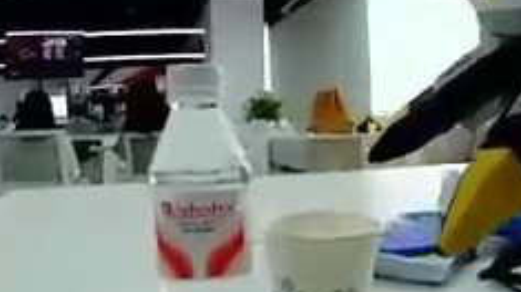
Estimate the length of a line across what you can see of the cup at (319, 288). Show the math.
True size ~ 5.5 cm
Edge pixels: (271, 288), (366, 288)
Size in the image = 366 - 271 = 95 px
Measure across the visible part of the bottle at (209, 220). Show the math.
True size ~ 4.8 cm
Edge pixels: (155, 222), (246, 219)
Size in the image = sqrt((246 - 155)**2 + (222 - 219)**2) = 91 px
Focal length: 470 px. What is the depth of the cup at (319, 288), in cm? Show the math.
Distance = focal length * true size / size in the image = 470 * 5.5 / 95 = 27.2 cm
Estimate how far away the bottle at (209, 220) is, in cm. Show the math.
Distance = focal length * true size / size in the image = 470 * 4.8 / 91 = 24.8 cm
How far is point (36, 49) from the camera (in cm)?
322.9
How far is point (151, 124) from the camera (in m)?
2.868
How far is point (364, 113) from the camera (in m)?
4.912
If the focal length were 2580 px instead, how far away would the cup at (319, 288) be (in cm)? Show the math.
Distance = focal length * true size / size in the image = 2580 * 5.5 / 95 = 149.4 cm
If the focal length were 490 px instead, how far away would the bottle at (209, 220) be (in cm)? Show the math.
Distance = focal length * true size / size in the image = 490 * 4.8 / 91 = 25.8 cm
